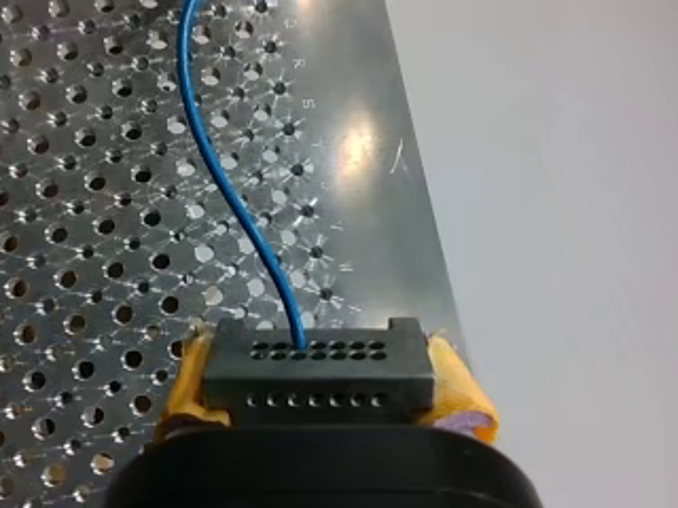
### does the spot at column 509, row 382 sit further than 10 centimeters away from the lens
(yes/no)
Yes

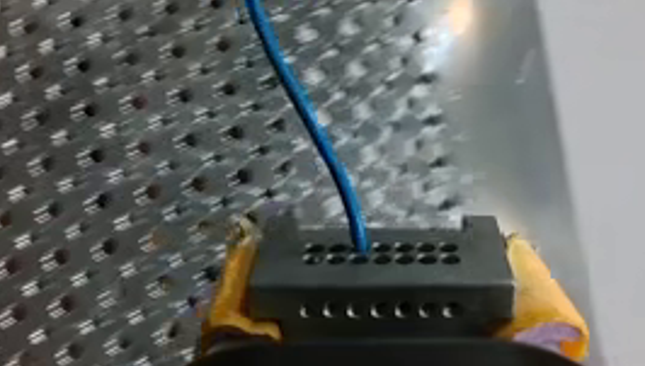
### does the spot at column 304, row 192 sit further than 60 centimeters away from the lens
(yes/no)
No

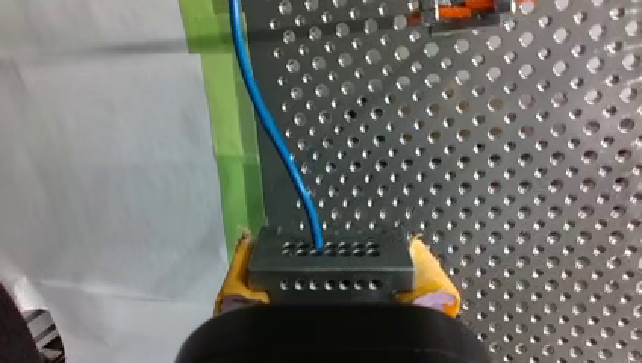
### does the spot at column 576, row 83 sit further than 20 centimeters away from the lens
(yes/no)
Yes

